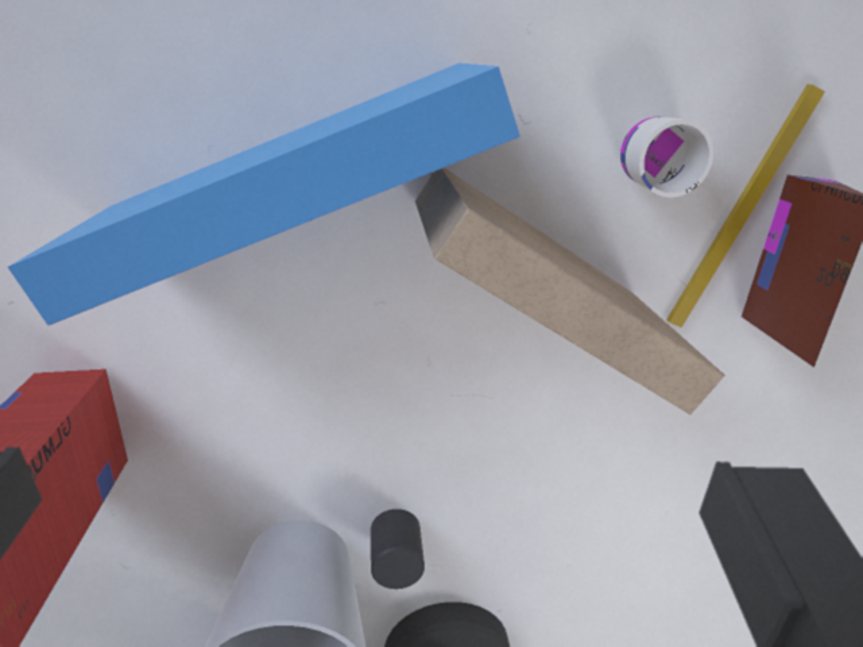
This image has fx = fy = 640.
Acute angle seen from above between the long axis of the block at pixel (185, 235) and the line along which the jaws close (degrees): 22
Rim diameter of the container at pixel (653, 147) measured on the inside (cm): 3
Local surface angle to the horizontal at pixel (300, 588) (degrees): 81
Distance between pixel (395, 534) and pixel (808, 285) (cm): 26
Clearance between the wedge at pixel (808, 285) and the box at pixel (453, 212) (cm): 7
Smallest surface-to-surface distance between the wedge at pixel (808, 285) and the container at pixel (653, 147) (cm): 6
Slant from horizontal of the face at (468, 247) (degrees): 0
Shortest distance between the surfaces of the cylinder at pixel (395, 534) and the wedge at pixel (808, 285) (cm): 23
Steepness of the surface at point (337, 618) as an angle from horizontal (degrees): 81
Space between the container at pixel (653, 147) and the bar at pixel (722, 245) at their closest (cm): 4
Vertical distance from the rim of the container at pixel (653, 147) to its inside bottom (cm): 2
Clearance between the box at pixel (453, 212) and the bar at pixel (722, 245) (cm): 3
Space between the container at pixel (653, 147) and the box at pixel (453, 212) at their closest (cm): 5
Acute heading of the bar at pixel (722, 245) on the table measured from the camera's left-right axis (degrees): 66
